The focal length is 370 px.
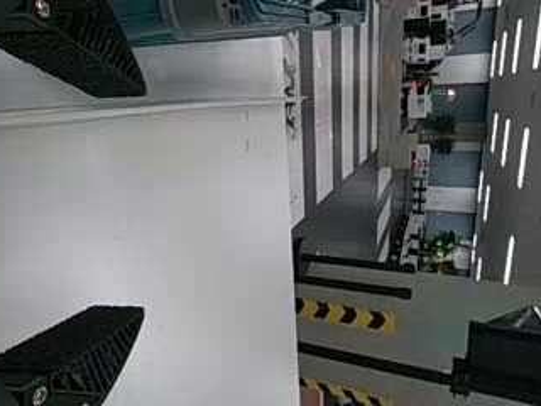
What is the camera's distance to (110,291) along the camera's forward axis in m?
0.311

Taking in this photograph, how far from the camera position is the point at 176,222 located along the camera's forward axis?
38.4 cm

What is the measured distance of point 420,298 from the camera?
8.467 feet

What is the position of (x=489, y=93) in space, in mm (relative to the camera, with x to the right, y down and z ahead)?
(7338, -3661, 11941)

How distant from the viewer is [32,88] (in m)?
0.241

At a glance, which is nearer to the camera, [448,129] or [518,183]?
[518,183]

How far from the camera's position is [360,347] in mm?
2513

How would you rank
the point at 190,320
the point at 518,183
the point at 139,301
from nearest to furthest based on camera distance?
the point at 139,301 < the point at 190,320 < the point at 518,183

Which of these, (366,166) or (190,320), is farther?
(366,166)

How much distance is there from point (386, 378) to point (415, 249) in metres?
7.769

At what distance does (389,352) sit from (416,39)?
749.1cm

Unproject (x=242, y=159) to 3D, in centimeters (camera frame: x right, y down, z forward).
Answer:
(-3.7, -5.9, 50.2)

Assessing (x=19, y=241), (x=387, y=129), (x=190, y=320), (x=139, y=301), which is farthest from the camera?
(x=387, y=129)

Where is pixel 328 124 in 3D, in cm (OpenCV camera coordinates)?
(55.9, -75.1, 348.0)

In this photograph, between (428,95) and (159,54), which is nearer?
(159,54)

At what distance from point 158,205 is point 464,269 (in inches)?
518.40

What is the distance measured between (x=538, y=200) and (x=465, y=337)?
5155mm

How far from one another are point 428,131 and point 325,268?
11.429 metres

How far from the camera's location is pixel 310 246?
3.238 metres

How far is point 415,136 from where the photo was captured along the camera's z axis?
7.921 m

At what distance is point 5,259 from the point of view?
0.235 metres

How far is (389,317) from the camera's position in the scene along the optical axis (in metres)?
2.375

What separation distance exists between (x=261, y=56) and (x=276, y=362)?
20.34 inches
